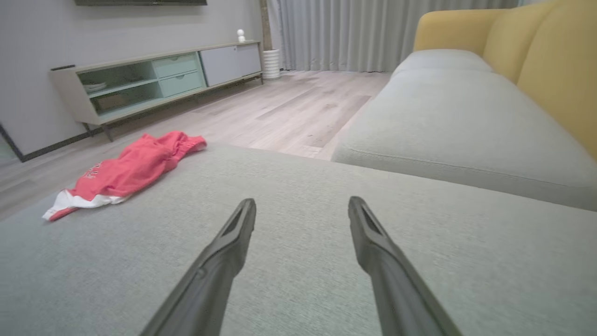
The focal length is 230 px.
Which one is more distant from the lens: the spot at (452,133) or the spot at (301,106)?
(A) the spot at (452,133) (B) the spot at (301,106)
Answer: B
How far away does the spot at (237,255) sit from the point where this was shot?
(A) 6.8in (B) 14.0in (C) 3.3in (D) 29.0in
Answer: C
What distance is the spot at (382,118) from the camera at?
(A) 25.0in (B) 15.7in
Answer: A
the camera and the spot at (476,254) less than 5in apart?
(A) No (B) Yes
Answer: A
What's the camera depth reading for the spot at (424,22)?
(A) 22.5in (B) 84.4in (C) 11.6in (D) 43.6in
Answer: B
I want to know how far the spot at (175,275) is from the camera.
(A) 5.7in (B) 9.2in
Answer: B
